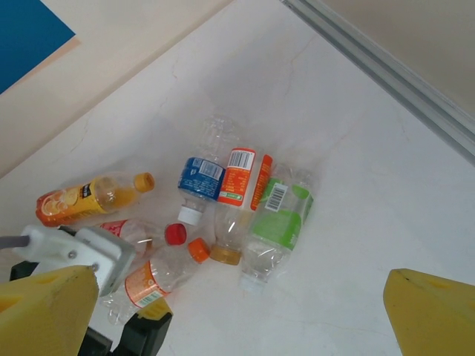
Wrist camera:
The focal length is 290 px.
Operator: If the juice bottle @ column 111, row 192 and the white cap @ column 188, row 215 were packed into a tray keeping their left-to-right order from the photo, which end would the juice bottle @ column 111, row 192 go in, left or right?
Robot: left
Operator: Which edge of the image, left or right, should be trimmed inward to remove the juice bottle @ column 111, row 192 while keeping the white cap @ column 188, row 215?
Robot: left
